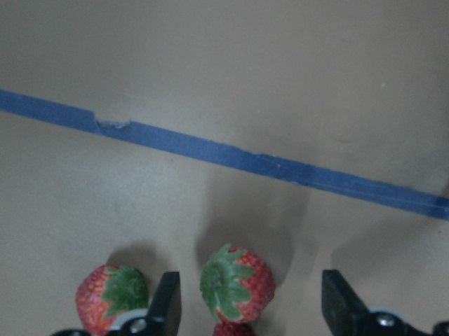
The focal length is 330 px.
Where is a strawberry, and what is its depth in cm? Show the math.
Location: (113, 290)
Edges: (93, 271), (121, 313)
Size in the image = √((121 − 93)² + (313 − 271)²) = 50 px
True size ≈ 2.4 cm
Depth = focal length × true size ÷ size in the image = 330 × 2.4 ÷ 50 = 15.8 cm
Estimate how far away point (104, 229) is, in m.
0.161
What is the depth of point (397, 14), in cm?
11.8
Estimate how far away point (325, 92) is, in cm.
12.9
